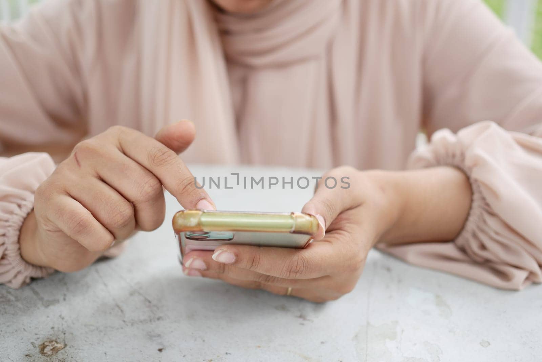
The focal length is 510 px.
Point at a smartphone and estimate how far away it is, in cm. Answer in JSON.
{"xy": [241, 229], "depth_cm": 27.3}
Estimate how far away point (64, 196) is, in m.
0.336
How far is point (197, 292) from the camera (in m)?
0.372
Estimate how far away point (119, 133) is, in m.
0.366
